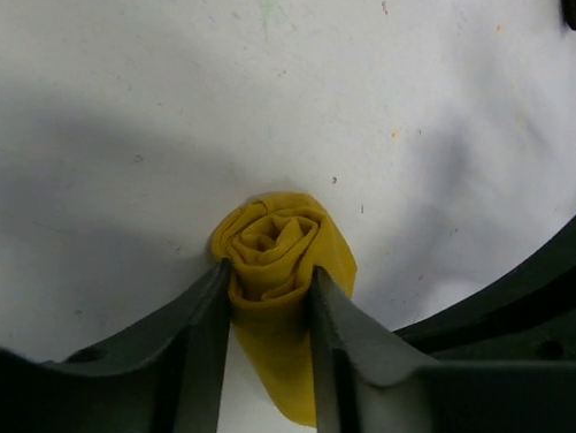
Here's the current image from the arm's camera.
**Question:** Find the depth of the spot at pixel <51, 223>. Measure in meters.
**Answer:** 0.121

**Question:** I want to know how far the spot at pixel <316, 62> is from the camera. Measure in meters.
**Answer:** 0.171

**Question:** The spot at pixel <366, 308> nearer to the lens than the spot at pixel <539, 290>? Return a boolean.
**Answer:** false

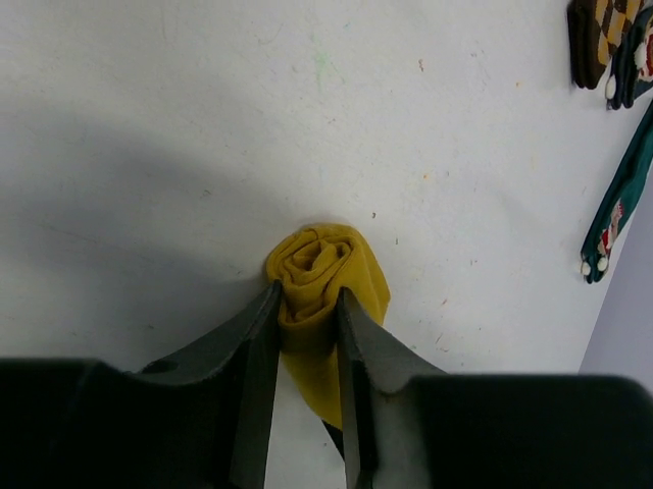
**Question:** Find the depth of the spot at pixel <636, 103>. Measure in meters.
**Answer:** 0.462

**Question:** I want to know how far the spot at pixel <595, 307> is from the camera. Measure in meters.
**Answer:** 0.584

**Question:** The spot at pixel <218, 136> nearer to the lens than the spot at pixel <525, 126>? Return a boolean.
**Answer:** true

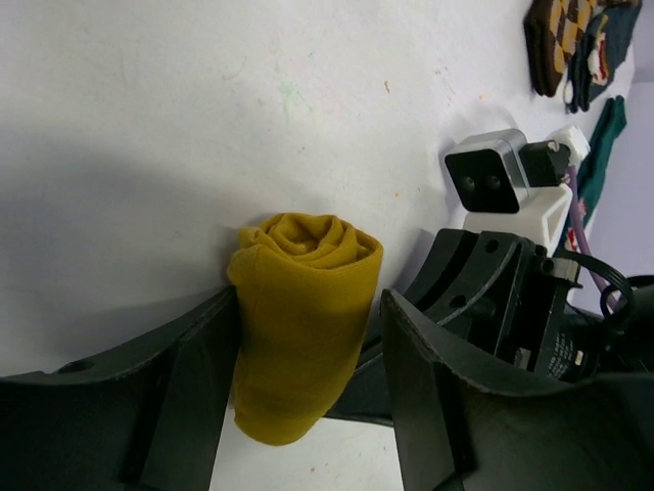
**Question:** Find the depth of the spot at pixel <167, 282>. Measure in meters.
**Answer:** 0.131

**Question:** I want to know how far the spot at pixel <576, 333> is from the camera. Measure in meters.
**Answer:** 0.217

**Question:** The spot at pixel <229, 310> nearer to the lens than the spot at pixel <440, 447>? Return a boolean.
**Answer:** false

